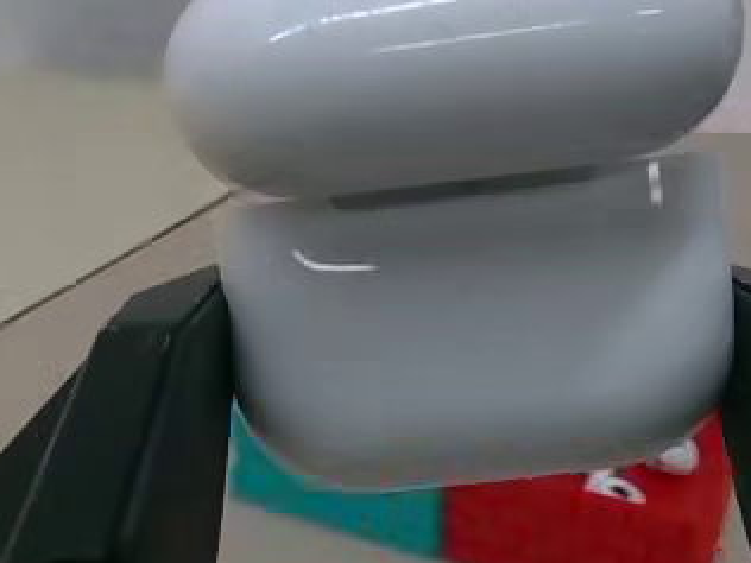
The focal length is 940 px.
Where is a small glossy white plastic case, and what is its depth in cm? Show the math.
Pixel: (478, 293)
Edge pixels: (223, 245), (720, 177)
Span in the image = √((720 - 223)² + (245 - 177)²) = 502 px
Physical span ≈ 4.7 cm
Depth = focal length · physical span / span in the image = 940 · 4.7 / 502 = 8.8 cm
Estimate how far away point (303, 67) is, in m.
0.076
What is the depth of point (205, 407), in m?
0.085
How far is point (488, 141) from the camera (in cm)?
7.9
